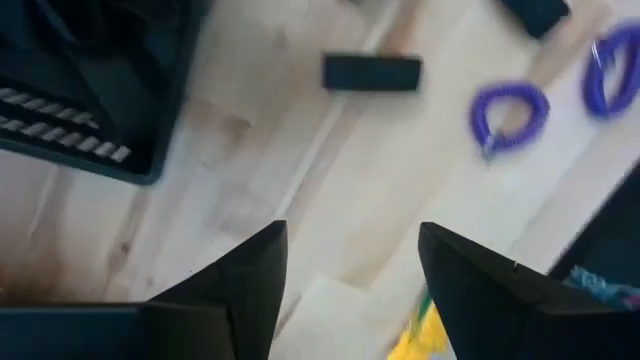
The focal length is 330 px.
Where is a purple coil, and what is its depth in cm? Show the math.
Pixel: (496, 143)
Opposite edges: (472, 127), (547, 100)
Apparent span = sqrt((547 - 472)^2 + (127 - 100)^2) = 80 px
True span ≈ 5.4 cm
Distance = focal length * true span / apparent span = 330 * 5.4 / 80 = 22.3 cm
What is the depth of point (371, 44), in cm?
18.8
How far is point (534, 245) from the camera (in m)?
0.260
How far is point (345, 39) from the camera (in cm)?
18.4
